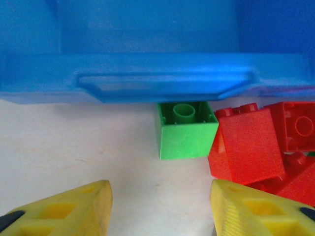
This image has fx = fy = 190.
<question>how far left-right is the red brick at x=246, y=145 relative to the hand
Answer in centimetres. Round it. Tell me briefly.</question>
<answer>Maybe 5 cm to the right.</answer>
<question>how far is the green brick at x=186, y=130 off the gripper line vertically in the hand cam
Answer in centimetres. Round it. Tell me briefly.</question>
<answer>Nudge it 2 cm up.</answer>
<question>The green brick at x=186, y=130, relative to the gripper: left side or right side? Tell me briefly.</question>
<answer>Hmm, right.</answer>
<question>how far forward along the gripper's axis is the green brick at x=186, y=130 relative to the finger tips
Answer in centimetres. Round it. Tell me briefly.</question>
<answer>I'd say 2 cm.</answer>
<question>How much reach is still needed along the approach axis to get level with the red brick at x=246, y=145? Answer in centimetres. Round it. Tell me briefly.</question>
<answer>2 cm more.</answer>
